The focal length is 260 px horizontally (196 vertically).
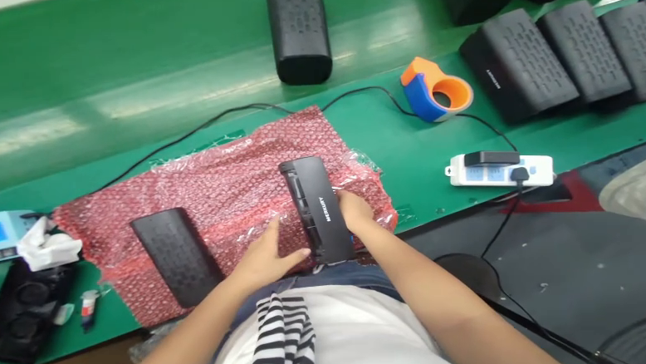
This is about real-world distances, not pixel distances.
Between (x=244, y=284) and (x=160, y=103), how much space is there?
0.459m

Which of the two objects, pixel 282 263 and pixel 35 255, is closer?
pixel 282 263

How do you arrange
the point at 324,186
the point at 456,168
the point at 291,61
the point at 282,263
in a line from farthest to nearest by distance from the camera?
the point at 456,168 → the point at 291,61 → the point at 324,186 → the point at 282,263

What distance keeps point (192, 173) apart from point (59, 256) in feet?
0.939

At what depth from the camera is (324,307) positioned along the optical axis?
299 mm

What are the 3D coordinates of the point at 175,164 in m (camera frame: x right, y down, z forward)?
(-0.271, -0.040, 0.494)

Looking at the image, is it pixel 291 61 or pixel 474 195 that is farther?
pixel 474 195

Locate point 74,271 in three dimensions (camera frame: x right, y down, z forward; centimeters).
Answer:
(-45.4, 21.8, 47.0)

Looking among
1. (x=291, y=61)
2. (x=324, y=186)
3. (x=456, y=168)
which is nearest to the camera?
(x=324, y=186)

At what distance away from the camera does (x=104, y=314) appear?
46.5cm

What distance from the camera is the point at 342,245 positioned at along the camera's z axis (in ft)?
1.330

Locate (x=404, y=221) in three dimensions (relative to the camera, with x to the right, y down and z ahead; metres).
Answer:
(0.164, 0.105, 0.513)

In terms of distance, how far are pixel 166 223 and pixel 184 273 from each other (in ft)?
0.393

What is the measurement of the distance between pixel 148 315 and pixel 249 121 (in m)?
0.518

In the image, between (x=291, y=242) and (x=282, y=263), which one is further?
(x=291, y=242)

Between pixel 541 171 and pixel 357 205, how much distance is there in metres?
0.388

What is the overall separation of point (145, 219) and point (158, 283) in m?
0.163

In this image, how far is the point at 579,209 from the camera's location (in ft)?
4.700

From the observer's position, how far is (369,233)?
381mm

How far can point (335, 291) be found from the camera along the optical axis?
341mm

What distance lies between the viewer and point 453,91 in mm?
512

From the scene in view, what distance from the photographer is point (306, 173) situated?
40.5 cm

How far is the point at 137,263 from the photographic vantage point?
47.2 centimetres
